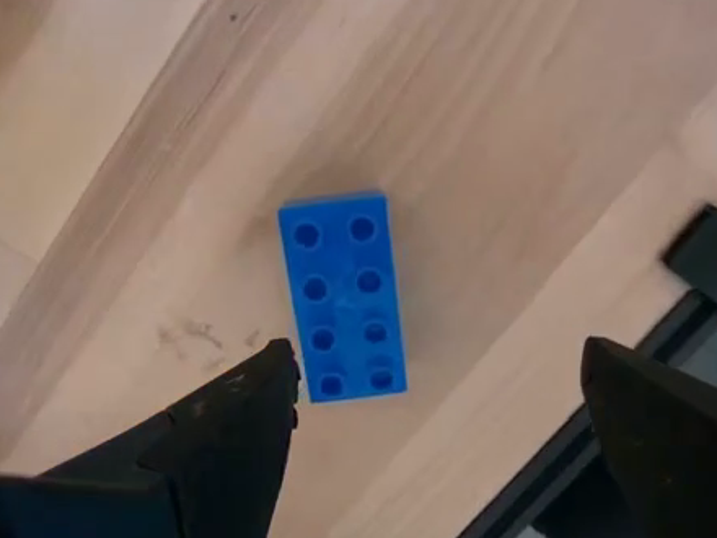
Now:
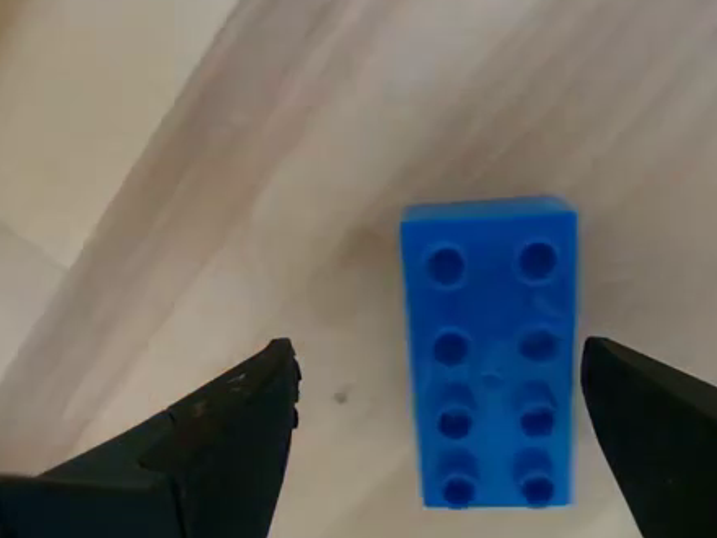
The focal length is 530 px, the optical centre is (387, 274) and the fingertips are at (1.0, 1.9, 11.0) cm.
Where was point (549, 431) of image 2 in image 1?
[385, 338]
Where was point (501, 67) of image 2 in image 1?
[339, 108]
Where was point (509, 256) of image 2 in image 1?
[344, 226]
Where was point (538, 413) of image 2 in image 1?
[377, 328]
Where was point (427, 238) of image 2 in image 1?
[294, 217]
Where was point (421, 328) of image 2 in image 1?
[295, 276]
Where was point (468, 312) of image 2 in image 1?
[323, 263]
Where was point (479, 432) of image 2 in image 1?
[339, 344]
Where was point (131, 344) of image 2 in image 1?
[89, 317]
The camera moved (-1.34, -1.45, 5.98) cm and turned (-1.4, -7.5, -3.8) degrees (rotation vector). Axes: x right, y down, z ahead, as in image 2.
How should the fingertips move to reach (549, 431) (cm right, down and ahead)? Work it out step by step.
Match in image 1: (385, 338)
Lens distortion: small
Without the rotation = (385, 338) rotated by (1.4, 7.5, 3.8) degrees = (451, 327)
Shift in y = 327 - 431 = -104 px
Pixels from centre = 327 - 274 = 53 px
Depth = (focal length * move down - pixels from centre * move ahead) / shift = (530 * (-1.45) - 53 * 5.98) / (-104) = (-768.5 - 316.94) / (-104) = -1085.44 / (-104) = 10.4 cm
Right of the camera = (x - centre x) * depth / focal length = (549 - 387) * 10.4 / 530 = 3.2 cm
Down from the camera = (y - centre y) * depth / focal length = (431 - 274) * 10.4 / 530 = 3.1 cm
Offset = (right, down, depth) - fingertips = (3.2, 3.1, 10.4) - (1.0, 1.9, 11.0) = (2.2, 1.2, -0.6) cm
Is that point where the fingertips would close? maybe
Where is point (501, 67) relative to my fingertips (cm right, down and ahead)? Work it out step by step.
Match in image 1: (339, 108)
Lens distortion: small
Without the rotation = (339, 108) rotated by (1.4, 7.5, 3.8) degrees = (420, 93)
Shift in x = 420 - 501 = -81 px
Pixels from centre = 420 - 387 = 33 px
Depth = (focal length * move right - pixels from centre * move ahead) / shift = (530 * (-1.34) - 33 * 5.98) / (-81) = (-710.2 - 197.34) / (-81) = -907.54 / (-81) = 11.2 cm
Right of the camera = (x - centre x) * depth / focal length = (501 - 387) * 11.2 / 530 = 2.4 cm
Down from the camera = (y - centre y) * depth / focal length = (67 - 274) * 11.2 / 530 = -4.4 cm
Offset = (right, down, depth) - fingertips = (2.4, -4.4, 11.2) - (1.0, 1.9, 11.0) = (1.4, -6.3, 0.2) cm
Is that point where the fingertips would close? no
